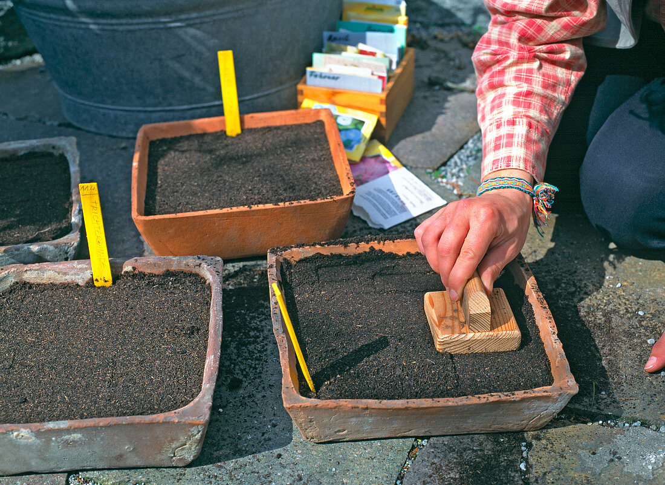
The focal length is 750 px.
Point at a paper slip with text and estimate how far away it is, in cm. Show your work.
Location: (389, 190)
Edge pixels: (354, 165), (421, 213)
Size in pixels = sqrt((421 - 354)**2 + (213 - 165)**2) = 82 px
Real size ~ 12.0 cm
Distance = focal length * real size / size in pixels = 750 * 12.0 / 82 = 109.8 cm
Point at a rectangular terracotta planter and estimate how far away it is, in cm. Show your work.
Location: (419, 410)
Edge pixels: (281, 364), (577, 391)
Size in pixels = sqrt((577 - 281)**2 + (391 - 364)**2) = 297 px
Real size ~ 28.8 cm
Distance = focal length * real size / size in pixels = 750 * 28.8 / 297 = 72.7 cm
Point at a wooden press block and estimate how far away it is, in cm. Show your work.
Location: (459, 330)
Edge pixels: (427, 318), (520, 334)
Size in pixels = sqrt((520 - 427)**2 + (334 - 318)**2) = 94 px
Real size ~ 9.8 cm
Distance = focal length * real size / size in pixels = 750 * 9.8 / 94 = 78.2 cm
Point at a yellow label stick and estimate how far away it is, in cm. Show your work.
Location: (292, 336)
Edge pixels: (274, 283), (312, 392)
Size in pixels = sqrt((312 - 274)**2 + (392 - 283)**2) = 115 px
Real size ~ 11.1 cm
Distance = focal length * real size / size in pixels = 750 * 11.1 / 115 = 72.4 cm
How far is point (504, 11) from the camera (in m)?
0.854
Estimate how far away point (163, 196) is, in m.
0.970
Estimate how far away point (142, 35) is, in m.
1.101
